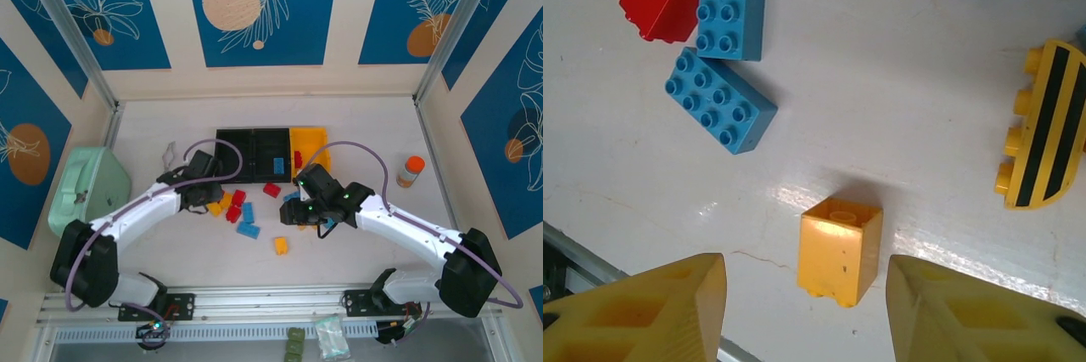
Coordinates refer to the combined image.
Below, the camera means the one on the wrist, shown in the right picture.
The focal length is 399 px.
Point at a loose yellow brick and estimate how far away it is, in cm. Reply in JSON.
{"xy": [839, 251], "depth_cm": 18.3}
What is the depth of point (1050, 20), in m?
0.162
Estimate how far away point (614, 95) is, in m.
0.291
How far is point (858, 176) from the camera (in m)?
0.209
